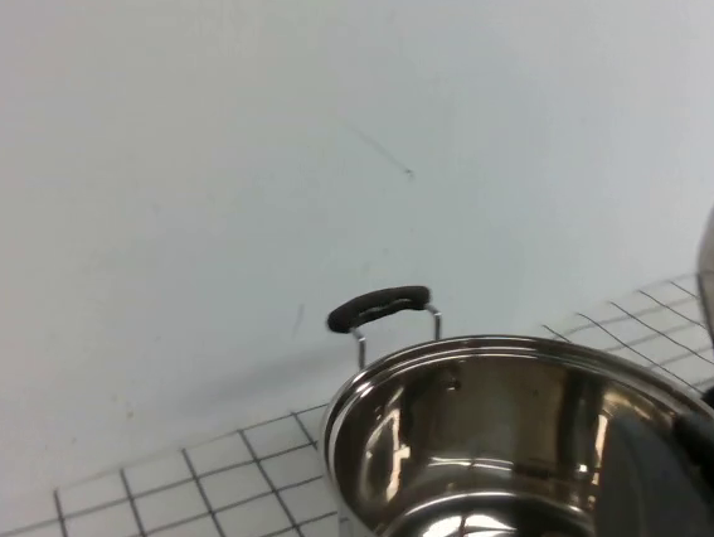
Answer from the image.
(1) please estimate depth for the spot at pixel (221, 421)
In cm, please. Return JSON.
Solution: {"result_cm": 63.3}
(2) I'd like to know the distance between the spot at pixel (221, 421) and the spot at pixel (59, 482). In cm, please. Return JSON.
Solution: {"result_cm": 12.8}
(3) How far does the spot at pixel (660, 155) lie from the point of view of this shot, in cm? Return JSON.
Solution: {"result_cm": 76.8}
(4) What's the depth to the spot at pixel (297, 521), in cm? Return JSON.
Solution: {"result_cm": 54.6}
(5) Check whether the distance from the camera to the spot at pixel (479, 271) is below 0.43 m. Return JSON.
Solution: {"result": false}
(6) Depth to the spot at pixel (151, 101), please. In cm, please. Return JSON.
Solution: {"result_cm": 49.9}
